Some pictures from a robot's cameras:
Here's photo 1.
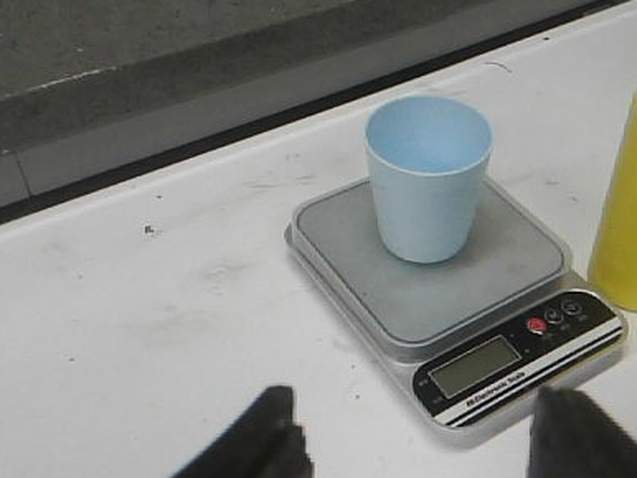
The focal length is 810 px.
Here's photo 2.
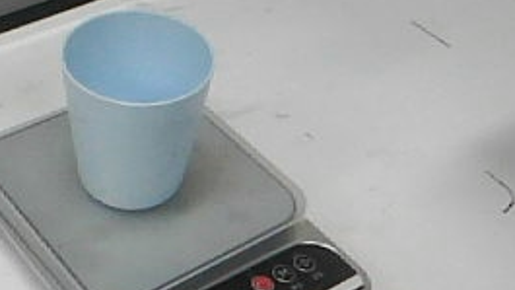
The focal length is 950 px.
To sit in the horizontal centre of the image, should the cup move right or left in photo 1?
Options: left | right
left
